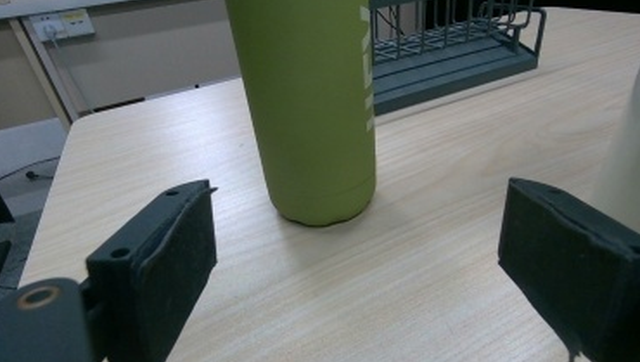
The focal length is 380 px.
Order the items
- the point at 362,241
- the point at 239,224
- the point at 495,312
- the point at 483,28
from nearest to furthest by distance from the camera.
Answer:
the point at 495,312 → the point at 362,241 → the point at 239,224 → the point at 483,28

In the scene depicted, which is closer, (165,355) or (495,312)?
(165,355)

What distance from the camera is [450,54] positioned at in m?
0.409

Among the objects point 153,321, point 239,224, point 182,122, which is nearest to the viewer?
point 153,321

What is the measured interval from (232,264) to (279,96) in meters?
0.098

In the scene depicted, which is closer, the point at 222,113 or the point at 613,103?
the point at 613,103

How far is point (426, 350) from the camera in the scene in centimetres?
15.7

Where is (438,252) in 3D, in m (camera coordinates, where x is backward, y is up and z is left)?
(-0.203, -0.038, -0.064)

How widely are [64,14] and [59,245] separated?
4.561 ft

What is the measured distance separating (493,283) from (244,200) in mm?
166

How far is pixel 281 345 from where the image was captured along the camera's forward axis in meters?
0.168

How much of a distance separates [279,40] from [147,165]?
0.699 ft

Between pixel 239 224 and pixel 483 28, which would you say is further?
pixel 483 28

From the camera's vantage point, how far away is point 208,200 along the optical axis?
9.6 cm

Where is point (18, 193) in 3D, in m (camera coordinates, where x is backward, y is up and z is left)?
(-1.645, -0.052, 1.307)

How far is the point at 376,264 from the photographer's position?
0.202 meters

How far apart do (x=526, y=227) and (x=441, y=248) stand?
122 millimetres

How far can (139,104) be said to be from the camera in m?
0.473

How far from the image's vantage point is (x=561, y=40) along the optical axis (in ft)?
1.639

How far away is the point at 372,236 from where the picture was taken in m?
0.220

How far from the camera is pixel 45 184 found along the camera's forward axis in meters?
1.682

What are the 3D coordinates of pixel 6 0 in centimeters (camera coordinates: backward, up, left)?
(-122.6, 58.7, 102.2)

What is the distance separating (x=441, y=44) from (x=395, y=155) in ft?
0.677
